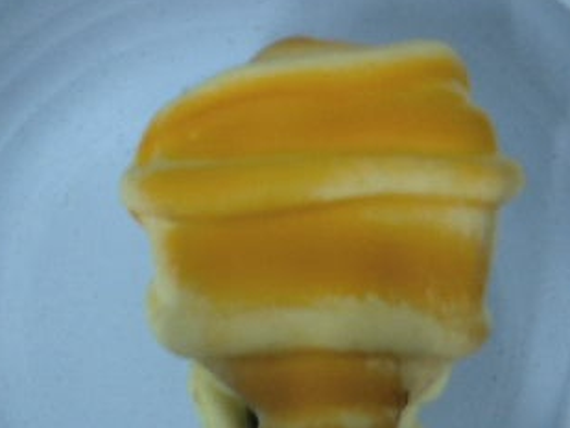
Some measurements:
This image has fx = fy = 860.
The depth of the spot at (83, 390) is 20.9 cm.
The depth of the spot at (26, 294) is 20.2 cm.
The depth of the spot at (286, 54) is 15.0 cm.
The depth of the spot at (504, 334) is 20.7 cm.
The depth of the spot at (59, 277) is 20.2 cm.
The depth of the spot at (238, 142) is 14.3 cm.
